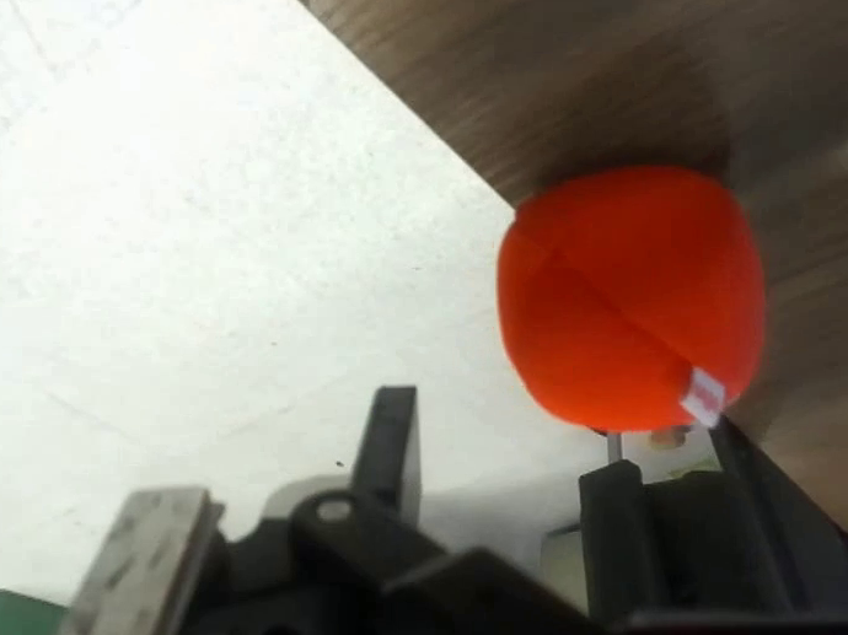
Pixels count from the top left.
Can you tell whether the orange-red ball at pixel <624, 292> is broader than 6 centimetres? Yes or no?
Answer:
no
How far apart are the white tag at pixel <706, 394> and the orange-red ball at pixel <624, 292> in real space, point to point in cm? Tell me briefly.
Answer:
Just about 2.3 centimetres.
